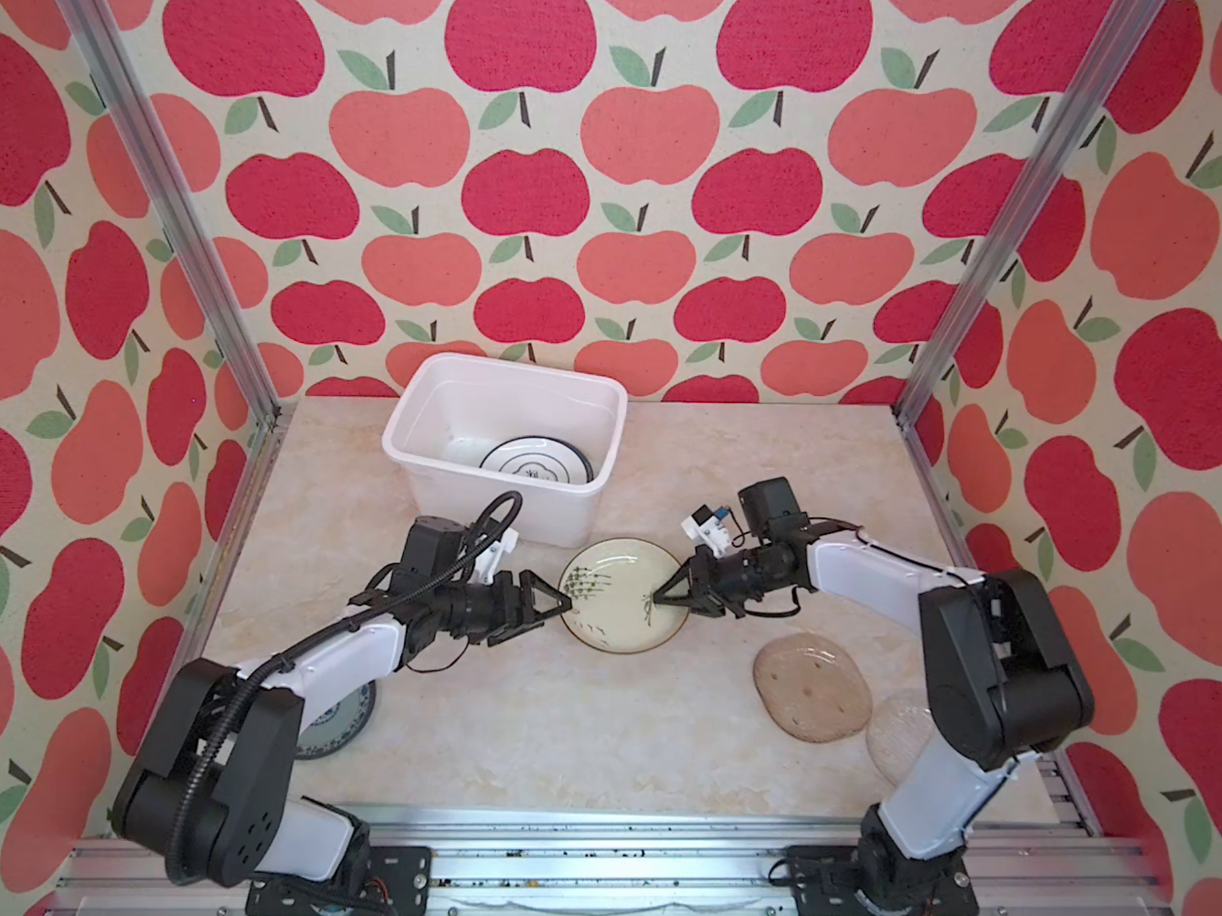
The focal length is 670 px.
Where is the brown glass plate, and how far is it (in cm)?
(810, 685), 90.8 cm
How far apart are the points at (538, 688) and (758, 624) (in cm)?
32.8
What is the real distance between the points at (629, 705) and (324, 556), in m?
0.512
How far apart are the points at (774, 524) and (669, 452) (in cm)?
40.2
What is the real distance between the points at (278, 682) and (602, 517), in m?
0.663
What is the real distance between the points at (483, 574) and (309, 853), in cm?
33.2
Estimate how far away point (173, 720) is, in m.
0.458
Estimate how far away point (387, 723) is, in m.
0.878
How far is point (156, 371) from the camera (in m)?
0.938
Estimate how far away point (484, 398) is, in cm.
106.9
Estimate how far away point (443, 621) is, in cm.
74.9
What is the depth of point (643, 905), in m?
0.743
